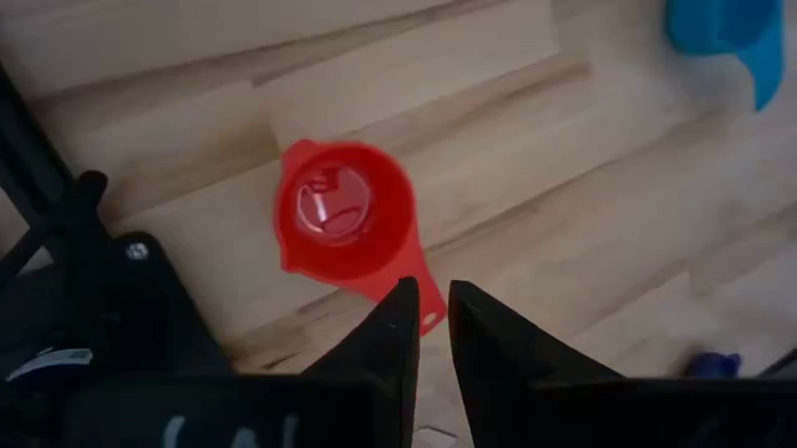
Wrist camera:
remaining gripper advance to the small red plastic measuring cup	136 mm
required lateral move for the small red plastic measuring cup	left
